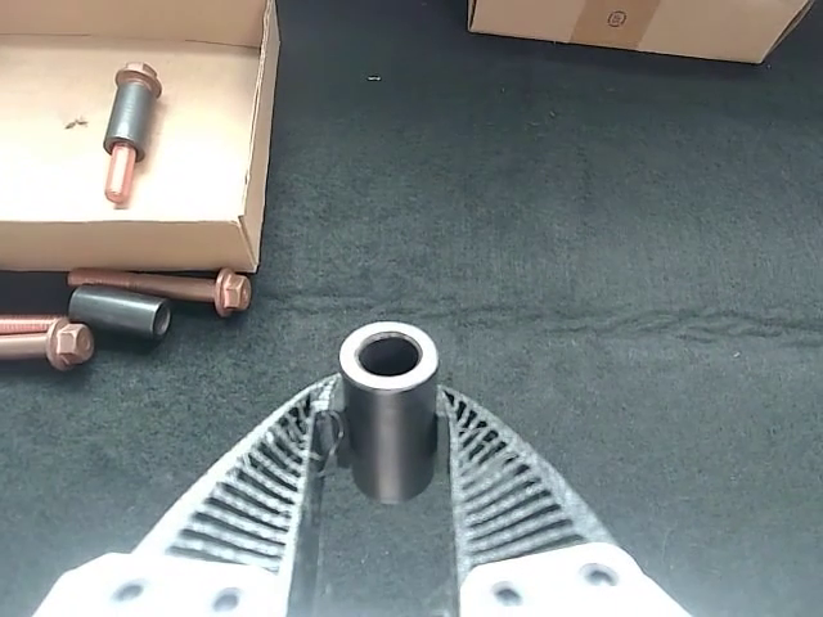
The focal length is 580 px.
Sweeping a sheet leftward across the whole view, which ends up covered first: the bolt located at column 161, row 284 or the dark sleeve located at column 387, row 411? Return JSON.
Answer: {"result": "the dark sleeve"}
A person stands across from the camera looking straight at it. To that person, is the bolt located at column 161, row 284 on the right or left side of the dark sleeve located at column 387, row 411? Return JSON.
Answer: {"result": "right"}
